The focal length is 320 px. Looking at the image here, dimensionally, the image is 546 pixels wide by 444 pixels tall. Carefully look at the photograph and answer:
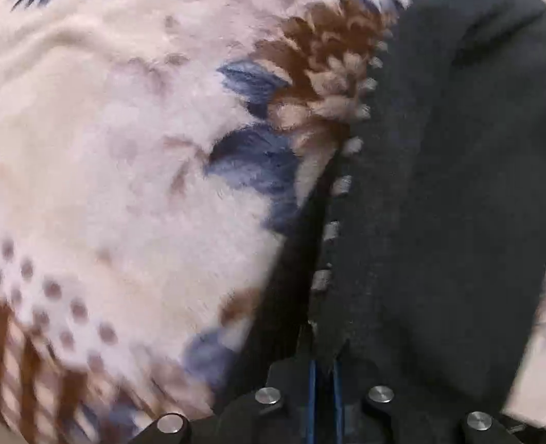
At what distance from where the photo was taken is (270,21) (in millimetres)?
157

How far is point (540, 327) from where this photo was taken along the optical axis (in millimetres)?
181

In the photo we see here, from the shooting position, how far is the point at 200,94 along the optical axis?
142 millimetres

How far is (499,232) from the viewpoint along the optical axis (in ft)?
0.519

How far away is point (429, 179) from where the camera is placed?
0.522 ft

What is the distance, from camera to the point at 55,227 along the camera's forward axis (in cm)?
12.2

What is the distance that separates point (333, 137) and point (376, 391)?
0.126 m

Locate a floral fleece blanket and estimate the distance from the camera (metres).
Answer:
(85, 148), 0.128 metres

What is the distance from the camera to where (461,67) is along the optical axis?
17.5 centimetres

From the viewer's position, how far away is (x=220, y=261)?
5.40 inches

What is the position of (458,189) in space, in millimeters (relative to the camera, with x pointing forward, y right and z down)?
(160, 107, -21)

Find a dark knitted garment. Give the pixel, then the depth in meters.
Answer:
[460, 189], 0.160 meters

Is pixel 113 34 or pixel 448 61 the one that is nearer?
pixel 113 34

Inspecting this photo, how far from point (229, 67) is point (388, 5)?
0.432 ft

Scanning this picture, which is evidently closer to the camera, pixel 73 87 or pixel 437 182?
pixel 73 87

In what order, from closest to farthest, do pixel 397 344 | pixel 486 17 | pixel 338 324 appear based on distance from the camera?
pixel 338 324, pixel 397 344, pixel 486 17

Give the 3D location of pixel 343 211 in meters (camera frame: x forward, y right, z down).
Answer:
(0.130, 0.029, -0.005)

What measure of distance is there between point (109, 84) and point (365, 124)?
0.421 ft

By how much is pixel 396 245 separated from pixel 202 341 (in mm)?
106
